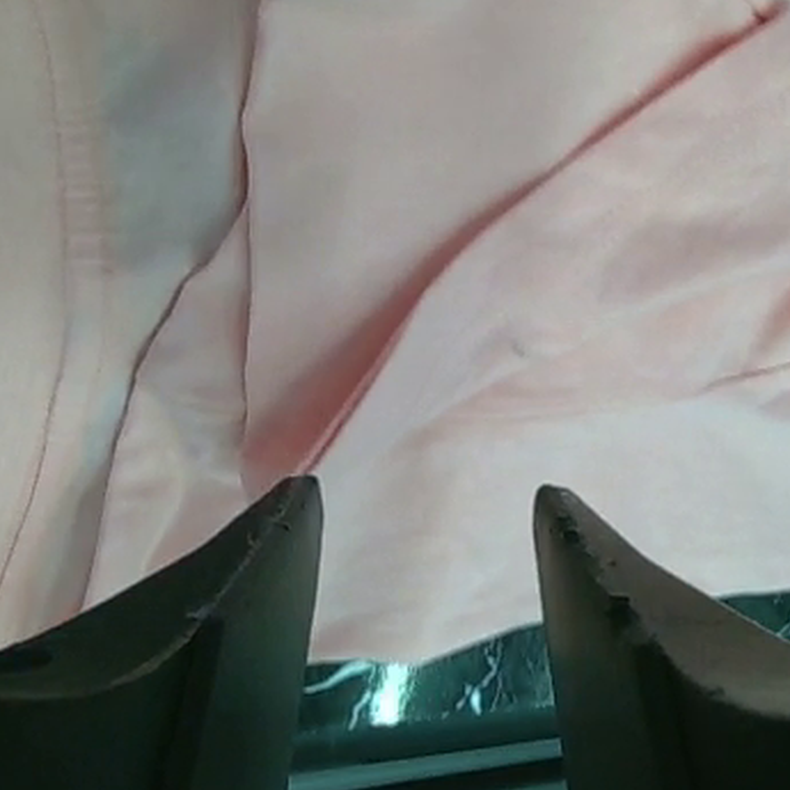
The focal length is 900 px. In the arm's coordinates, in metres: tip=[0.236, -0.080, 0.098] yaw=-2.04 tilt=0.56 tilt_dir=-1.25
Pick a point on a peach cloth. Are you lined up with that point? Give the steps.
Peach cloth: at (701, 182)
Going straight down, the gripper lands at: (288, 316)
Offset right in the image ≈ 0.116 m
Offset up in the image ≈ 0.024 m
Image right, in the arm's axes = (cos(yaw), sin(yaw)) = (cos(-2.04), sin(-2.04)) = (-0.452, -0.892)
Image up, in the arm's axes = (-sin(yaw), cos(yaw)) = (0.892, -0.452)
Move = offset right × image right + offset up × image up = 0.116 × (-0.452, -0.892) + 0.024 × (0.892, -0.452) = (-0.031, -0.114) m
Target = tip + move = (0.236, -0.080) + (-0.031, -0.114) = (0.205, -0.194) m
Distance to move = √((-0.031)² + (-0.114)²) = 0.118 m
Lined up (within 0.02 m)? 0.118 ≥ 0.02, so no
